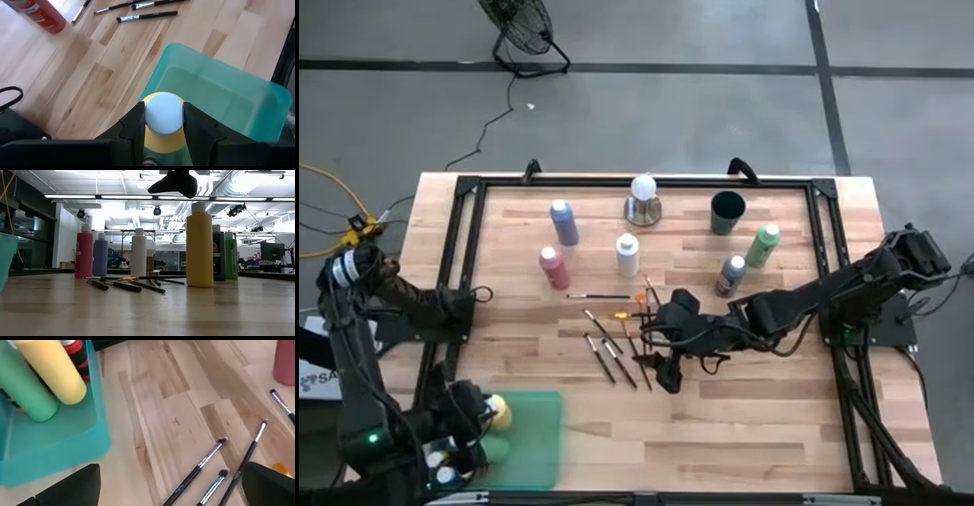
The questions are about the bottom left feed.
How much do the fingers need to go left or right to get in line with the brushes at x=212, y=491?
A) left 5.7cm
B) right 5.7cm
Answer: B) right 5.7cm
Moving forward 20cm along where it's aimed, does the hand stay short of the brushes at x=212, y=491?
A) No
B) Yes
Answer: A) No
